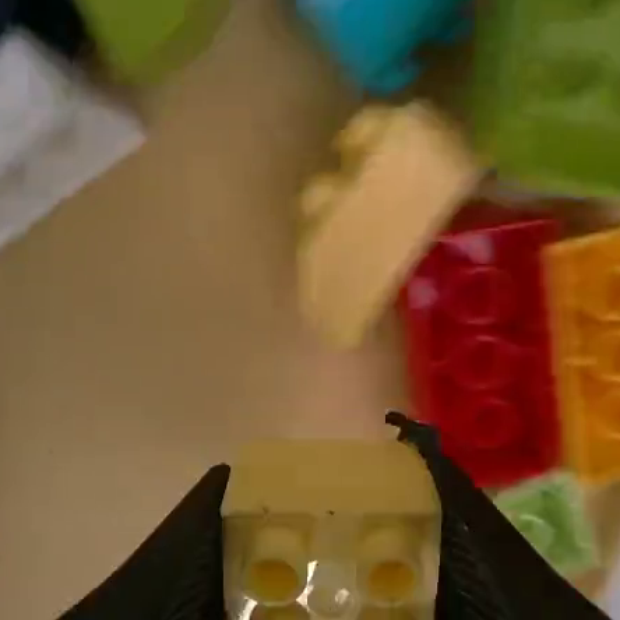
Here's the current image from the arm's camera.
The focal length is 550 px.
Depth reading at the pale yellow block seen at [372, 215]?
Around 10 cm.
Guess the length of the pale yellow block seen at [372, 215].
Around 4 cm.
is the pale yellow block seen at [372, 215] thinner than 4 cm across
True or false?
True.
